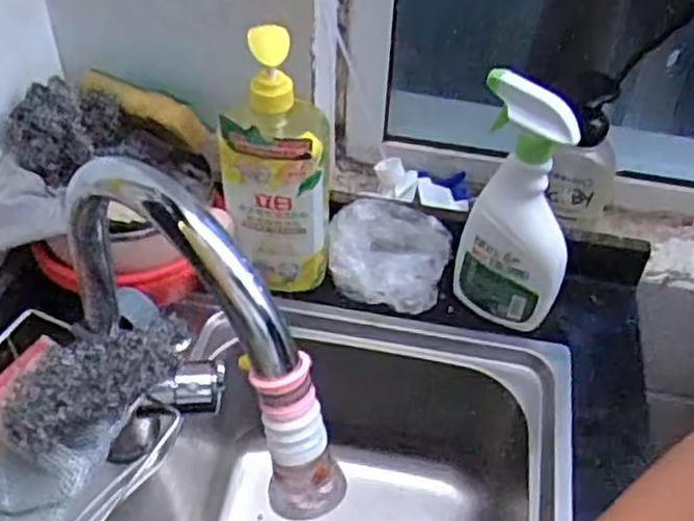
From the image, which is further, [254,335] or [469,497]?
[469,497]

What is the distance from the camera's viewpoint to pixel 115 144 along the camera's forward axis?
711mm

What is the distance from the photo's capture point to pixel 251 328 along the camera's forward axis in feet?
1.224

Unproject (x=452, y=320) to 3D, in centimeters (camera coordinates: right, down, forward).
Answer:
(10.5, 5.9, 75.5)

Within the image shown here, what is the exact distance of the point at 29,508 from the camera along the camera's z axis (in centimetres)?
45.2

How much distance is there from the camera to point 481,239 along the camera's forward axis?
69.8 centimetres

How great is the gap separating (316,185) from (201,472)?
330 millimetres

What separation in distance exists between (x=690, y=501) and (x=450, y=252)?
42.9 cm

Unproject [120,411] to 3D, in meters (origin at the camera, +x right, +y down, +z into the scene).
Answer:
(-0.140, 0.094, 0.487)

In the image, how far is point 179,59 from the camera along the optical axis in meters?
0.717

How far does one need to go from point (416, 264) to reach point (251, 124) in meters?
0.241

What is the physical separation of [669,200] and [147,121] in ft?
1.889

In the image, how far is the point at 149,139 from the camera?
28.27 inches

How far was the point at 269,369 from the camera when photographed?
376 millimetres

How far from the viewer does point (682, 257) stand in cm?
83.8

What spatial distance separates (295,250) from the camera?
73.3 cm

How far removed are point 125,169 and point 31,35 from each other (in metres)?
0.376

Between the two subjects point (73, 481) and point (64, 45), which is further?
point (64, 45)

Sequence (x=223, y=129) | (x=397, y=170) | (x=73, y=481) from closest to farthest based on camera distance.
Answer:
(x=73, y=481), (x=223, y=129), (x=397, y=170)

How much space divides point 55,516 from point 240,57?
17.08 inches

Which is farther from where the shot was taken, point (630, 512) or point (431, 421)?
point (431, 421)

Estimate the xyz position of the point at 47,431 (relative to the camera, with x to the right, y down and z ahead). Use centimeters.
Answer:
(-17.2, 9.8, 45.3)

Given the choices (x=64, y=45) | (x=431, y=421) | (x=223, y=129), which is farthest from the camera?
(x=431, y=421)
